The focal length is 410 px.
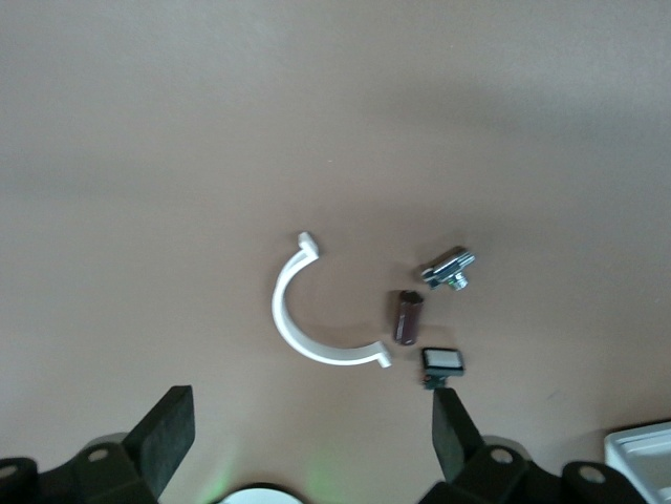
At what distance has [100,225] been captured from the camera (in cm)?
45.0

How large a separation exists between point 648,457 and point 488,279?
36.7cm

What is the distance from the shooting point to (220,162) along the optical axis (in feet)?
1.372

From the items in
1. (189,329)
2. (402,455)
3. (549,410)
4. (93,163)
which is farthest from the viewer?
(402,455)

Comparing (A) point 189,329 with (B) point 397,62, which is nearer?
(B) point 397,62

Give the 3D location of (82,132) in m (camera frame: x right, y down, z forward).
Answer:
(-0.259, -0.125, 0.406)

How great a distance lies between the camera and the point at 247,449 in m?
0.606

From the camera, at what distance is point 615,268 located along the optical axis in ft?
1.535

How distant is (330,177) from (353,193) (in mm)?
30

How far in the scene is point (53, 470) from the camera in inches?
4.19

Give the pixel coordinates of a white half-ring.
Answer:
[293,324]

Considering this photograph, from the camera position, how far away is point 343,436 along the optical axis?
0.591 meters

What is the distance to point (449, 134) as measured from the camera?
40.5 cm

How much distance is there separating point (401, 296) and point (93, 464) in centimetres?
39.9

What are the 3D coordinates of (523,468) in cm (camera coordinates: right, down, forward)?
(4.6, 5.3, 10.1)

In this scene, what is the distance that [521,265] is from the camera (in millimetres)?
467

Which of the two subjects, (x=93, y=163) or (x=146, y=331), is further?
(x=146, y=331)

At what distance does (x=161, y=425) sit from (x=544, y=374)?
0.540 meters
